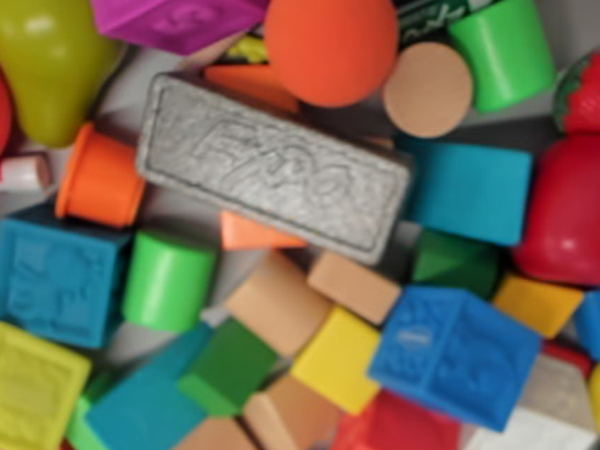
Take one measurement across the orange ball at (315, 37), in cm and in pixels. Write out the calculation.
Real size ≈ 5.7 cm
Edge pixels: (266, 37), (398, 37)
Size in pixels = 398 − 266 = 132 px
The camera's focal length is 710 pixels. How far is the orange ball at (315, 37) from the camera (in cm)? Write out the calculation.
Depth = focal length × real size ÷ size in pixels = 710 × 5.7 ÷ 132 = 30.7 cm
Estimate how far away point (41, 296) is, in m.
0.349
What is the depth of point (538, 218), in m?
0.336
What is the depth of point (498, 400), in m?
0.340
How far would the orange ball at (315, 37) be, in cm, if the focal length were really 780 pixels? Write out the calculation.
Depth = focal length × real size ÷ size in pixels = 780 × 5.7 ÷ 132 = 33.7 cm
